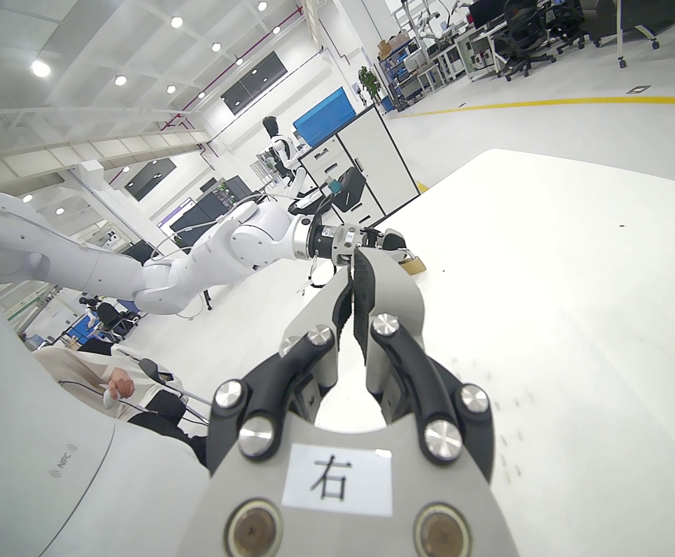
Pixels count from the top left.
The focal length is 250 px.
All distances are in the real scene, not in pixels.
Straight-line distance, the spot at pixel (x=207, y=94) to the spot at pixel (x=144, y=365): 7.23 m.
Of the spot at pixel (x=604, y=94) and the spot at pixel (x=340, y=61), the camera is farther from the spot at pixel (x=340, y=61).
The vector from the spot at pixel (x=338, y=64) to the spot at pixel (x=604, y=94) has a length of 6.09 m.
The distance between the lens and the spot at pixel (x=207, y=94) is 6.10 m.
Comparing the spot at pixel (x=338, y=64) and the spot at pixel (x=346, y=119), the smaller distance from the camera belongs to the spot at pixel (x=346, y=119).
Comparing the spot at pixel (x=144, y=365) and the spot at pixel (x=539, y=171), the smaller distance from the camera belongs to the spot at pixel (x=539, y=171).
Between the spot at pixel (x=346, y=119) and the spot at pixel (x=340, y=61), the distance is 5.34 m.
